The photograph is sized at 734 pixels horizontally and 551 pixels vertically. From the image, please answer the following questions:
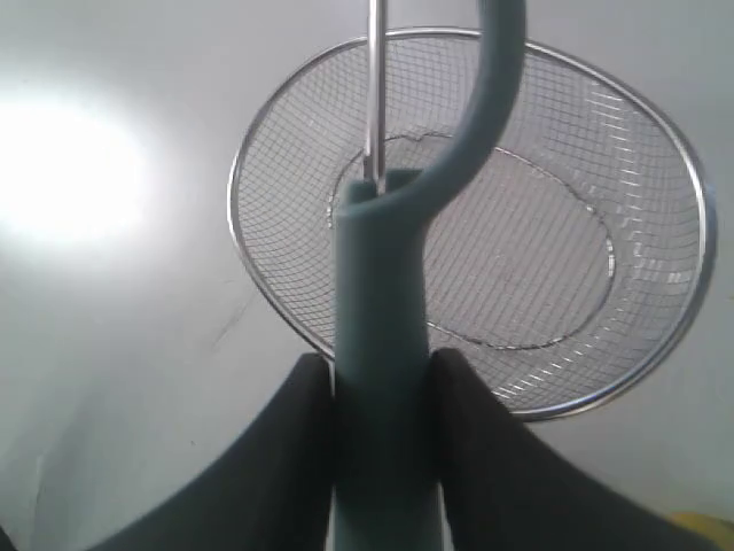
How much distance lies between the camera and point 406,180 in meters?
0.115

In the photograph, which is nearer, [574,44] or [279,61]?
[574,44]

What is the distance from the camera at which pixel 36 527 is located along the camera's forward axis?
448mm

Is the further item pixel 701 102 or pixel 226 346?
pixel 226 346

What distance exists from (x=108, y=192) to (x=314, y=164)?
0.240 meters

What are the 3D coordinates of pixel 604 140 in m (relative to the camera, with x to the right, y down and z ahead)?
(0.147, -0.067, 0.349)

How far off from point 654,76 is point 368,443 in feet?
1.109

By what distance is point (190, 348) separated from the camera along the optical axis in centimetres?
44.3

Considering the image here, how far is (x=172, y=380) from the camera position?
441mm

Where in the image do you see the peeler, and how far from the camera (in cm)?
(383, 297), 10.9 cm

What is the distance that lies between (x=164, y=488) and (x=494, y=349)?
0.843 feet

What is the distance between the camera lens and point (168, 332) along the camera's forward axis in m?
0.460

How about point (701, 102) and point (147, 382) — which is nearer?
point (701, 102)

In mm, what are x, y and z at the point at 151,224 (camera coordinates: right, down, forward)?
(-194, -23, 517)

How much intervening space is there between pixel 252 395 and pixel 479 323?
171mm

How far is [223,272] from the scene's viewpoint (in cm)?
45.6

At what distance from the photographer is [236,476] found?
7.4 cm

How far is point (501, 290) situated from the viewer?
34.8cm

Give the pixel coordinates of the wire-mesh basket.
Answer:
[678,219]
